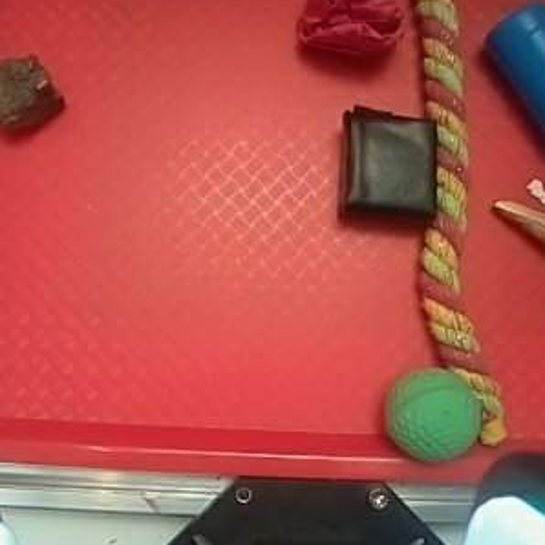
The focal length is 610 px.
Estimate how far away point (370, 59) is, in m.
0.301
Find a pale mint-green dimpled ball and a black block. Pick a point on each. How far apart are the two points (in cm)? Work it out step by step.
Pale mint-green dimpled ball: pixel (432, 412), depth ~ 26.2 cm
Black block: pixel (390, 167), depth ~ 27.6 cm
Gap across the image ~ 11.1 cm
Depth gap = 27.6 - 26.2 = 1.4 cm
Total distance = sqrt(gap across the image**2 + depth gap**2) = sqrt(11.1**2 + 1.4**2) = 11.2 cm
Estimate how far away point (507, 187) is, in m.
0.293
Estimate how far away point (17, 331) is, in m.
0.295
